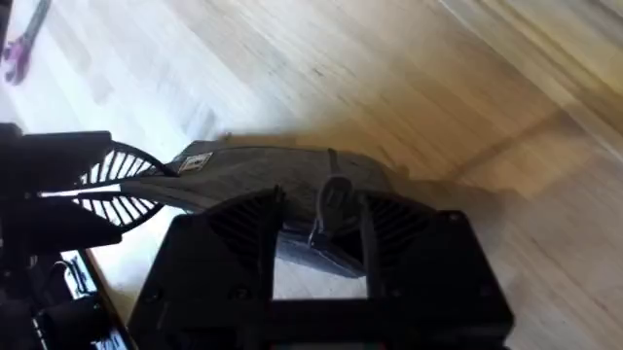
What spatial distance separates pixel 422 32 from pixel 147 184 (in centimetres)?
22.7

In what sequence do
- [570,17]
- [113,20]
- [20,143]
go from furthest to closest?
[113,20] > [20,143] > [570,17]

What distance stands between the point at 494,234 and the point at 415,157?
7.0 cm

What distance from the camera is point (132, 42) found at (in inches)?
17.08

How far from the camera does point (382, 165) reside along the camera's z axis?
259 mm

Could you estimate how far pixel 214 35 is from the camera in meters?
0.353

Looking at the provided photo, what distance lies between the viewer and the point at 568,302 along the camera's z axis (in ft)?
0.667

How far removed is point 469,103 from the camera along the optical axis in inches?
8.91

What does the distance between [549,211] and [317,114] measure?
6.78 inches

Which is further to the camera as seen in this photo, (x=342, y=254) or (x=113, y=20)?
(x=113, y=20)

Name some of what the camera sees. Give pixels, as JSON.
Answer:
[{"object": "bag", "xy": [263, 180]}]

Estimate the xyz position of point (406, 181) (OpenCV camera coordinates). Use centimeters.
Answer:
(6.4, 0.8, 25.2)

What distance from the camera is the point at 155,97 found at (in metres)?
0.413

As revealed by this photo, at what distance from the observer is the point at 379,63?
0.259 metres

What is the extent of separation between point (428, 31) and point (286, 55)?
120 mm

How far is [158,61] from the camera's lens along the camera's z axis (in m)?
0.406

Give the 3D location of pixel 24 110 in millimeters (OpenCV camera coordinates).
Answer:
(-520, -107, 636)

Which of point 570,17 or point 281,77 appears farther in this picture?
point 281,77
